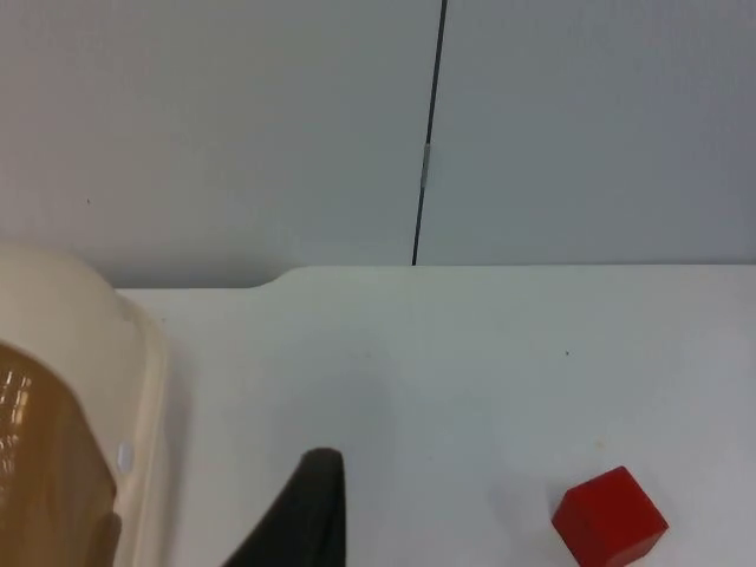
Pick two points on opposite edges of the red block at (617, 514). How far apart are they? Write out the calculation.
Physical span ≈ 6.6 cm
Edge pixels: (568, 547), (647, 495)
Span in pixels = √((647 - 568)² + (547 - 495)²) = 95 px
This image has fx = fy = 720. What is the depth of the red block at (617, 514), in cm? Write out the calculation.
Depth = focal length × physical span / span in pixels = 720 × 6.6 / 95 = 50.0 cm
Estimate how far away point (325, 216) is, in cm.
64.6
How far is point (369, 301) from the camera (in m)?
0.666
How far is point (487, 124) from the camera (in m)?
0.575
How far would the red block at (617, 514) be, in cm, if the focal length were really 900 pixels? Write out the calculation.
Depth = focal length × physical span / span in pixels = 900 × 6.6 / 95 = 62.5 cm
